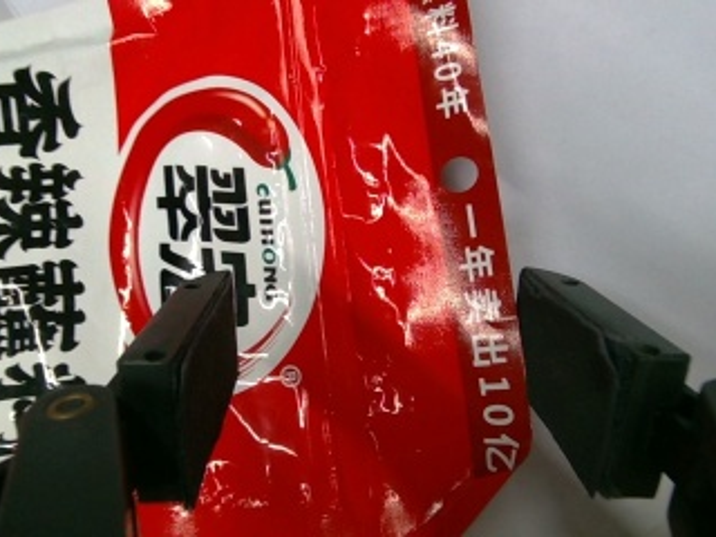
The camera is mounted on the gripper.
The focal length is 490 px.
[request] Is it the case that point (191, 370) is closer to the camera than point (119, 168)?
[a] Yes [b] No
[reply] a
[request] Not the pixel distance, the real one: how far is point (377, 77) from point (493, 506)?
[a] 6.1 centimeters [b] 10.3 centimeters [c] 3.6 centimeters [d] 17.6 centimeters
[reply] b
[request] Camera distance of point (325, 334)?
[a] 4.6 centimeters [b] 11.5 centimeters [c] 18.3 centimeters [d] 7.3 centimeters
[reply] b
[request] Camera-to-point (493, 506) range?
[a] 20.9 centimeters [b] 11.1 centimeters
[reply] b
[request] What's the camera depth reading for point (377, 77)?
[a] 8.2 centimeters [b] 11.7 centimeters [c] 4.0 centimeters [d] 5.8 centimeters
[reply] b
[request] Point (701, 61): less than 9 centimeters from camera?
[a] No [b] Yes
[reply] a
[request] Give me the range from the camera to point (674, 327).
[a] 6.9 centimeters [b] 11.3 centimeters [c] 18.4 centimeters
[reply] b
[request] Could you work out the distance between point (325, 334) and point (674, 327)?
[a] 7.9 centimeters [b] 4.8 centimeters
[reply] a
